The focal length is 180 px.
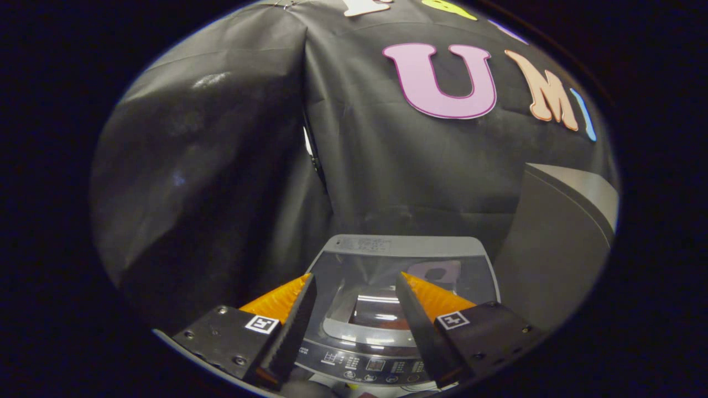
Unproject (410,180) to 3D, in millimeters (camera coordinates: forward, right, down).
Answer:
(290, 87, -49)

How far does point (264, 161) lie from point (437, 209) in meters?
0.324

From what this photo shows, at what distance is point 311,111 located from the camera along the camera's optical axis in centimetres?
26.6

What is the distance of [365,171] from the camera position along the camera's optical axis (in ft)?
0.989

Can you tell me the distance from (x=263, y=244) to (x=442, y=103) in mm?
422

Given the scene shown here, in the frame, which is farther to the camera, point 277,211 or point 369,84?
point 277,211

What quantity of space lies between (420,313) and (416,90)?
0.305 meters

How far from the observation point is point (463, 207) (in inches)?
11.15

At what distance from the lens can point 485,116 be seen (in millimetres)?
196

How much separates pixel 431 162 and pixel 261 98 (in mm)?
316

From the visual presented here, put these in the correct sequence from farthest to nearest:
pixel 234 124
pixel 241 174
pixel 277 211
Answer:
pixel 277 211 → pixel 241 174 → pixel 234 124

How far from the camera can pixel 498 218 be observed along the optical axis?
0.882 feet

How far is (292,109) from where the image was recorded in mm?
280

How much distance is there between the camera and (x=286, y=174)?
1.009ft

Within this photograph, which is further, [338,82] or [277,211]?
[277,211]

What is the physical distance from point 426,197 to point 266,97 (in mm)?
349

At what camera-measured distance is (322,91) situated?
24.2 cm

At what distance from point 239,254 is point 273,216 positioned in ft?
0.359

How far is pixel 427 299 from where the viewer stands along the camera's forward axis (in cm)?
9.3

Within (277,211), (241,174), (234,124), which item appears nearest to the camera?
(234,124)

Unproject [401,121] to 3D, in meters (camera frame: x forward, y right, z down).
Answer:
(0.246, 0.068, -0.150)

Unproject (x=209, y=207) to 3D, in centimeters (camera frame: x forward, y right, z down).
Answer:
(22.4, -24.1, 0.1)

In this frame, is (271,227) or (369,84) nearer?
(369,84)
